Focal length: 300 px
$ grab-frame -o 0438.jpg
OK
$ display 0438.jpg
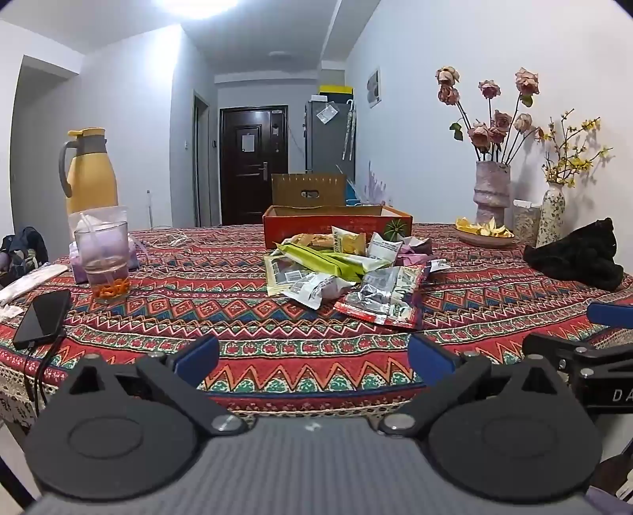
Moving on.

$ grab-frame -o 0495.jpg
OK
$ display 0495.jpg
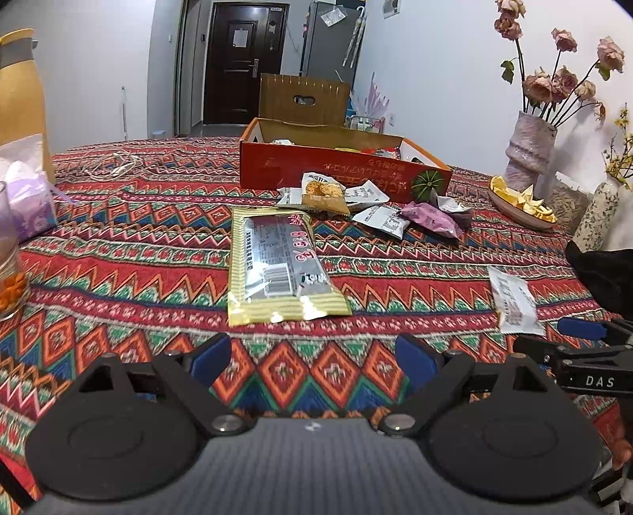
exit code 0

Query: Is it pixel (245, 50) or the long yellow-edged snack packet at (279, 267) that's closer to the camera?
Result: The long yellow-edged snack packet at (279, 267).
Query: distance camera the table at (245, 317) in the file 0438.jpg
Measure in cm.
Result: 32 cm.
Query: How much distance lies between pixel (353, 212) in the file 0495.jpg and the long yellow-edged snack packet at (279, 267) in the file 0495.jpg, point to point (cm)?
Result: 16 cm.
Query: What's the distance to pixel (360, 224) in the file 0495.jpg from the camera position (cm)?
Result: 36 cm.
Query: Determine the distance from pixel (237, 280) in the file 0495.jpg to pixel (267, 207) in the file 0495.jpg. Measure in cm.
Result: 15 cm.
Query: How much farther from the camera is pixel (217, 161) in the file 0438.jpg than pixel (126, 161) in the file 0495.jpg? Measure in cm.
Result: 404 cm.
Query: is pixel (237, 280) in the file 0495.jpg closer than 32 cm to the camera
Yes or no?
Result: Yes.
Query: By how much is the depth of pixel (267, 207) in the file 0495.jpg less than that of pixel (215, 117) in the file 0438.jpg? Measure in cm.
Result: 381 cm.
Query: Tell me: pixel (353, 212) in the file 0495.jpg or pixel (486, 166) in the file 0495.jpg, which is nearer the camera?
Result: Pixel (353, 212) in the file 0495.jpg.
